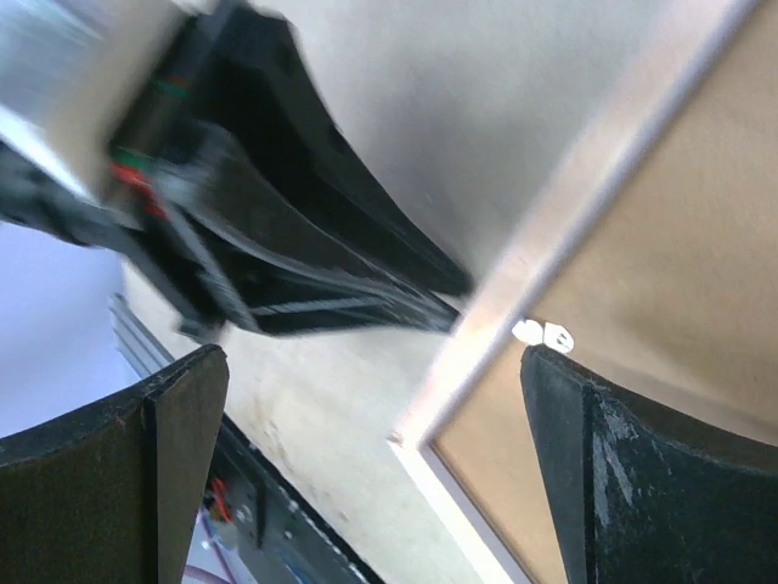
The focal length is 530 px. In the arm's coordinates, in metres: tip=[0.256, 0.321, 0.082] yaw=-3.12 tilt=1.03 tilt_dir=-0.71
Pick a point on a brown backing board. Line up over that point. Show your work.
Brown backing board: pixel (715, 297)
Spot straight below the gripper: (500, 315)
Offset right in the picture: about 0.061 m
Offset up in the picture: about 0.019 m
Picture right, in the arm's axes = (cos(yaw), sin(yaw)) = (cos(-3.12), sin(-3.12)) = (-1.000, -0.022)
Picture up, in the arm's axes = (-sin(yaw), cos(yaw)) = (0.022, -1.000)
Move = offset right * picture right + offset up * picture up = 0.061 * (-1.000, -0.022) + 0.019 * (0.022, -1.000) = (-0.061, -0.020) m
New position = tip + move = (0.256, 0.321) + (-0.061, -0.020) = (0.195, 0.301) m
Distance to move = sqrt((-0.061)^2 + (-0.020)^2) = 0.064 m
Lined up before the move (within 0.02 m)? 0.064 >= 0.02, so no
